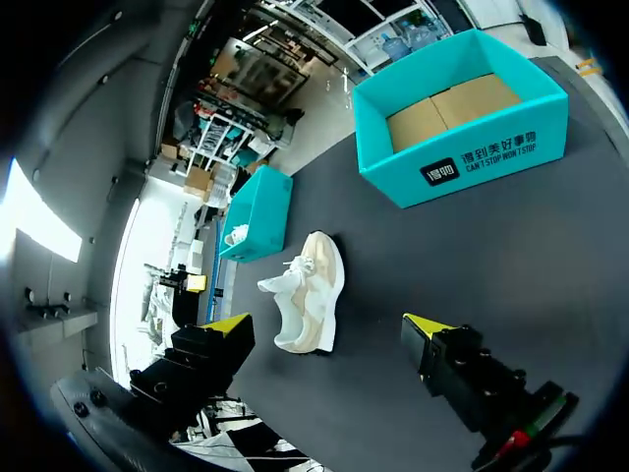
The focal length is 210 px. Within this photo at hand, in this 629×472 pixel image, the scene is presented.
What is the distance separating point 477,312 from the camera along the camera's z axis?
23.8 cm

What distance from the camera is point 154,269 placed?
50.72 inches

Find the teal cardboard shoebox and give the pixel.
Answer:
[510,153]

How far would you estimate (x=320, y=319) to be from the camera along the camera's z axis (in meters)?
0.409

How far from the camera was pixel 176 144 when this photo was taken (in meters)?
3.287

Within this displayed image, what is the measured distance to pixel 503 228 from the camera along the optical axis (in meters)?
0.235

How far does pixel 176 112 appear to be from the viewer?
2066 millimetres

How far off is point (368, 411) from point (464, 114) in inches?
25.63

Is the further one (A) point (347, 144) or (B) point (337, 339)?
(A) point (347, 144)

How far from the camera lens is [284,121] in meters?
3.129

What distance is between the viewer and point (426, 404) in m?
0.236

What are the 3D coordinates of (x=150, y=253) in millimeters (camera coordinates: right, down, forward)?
(-3981, 248, 3366)

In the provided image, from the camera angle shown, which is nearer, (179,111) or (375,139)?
(375,139)

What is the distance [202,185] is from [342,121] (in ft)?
6.684

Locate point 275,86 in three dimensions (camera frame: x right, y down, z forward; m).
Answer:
(-1.364, -4.061, 4.121)

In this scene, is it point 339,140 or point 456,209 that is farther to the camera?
point 339,140

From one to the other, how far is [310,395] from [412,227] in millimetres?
469

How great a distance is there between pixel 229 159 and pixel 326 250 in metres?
4.009
